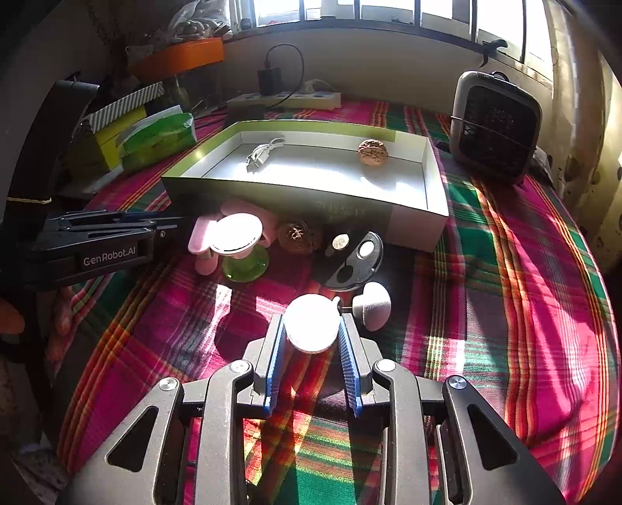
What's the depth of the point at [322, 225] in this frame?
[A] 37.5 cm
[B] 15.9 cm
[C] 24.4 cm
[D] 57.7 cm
[B] 15.9 cm
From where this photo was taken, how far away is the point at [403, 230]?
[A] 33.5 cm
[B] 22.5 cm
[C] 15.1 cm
[C] 15.1 cm
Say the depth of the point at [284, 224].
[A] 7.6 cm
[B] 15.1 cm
[B] 15.1 cm
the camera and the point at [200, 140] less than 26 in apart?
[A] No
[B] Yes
[B] Yes
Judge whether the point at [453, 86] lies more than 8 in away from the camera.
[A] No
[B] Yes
[B] Yes
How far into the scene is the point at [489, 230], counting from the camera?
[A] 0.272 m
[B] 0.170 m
[B] 0.170 m
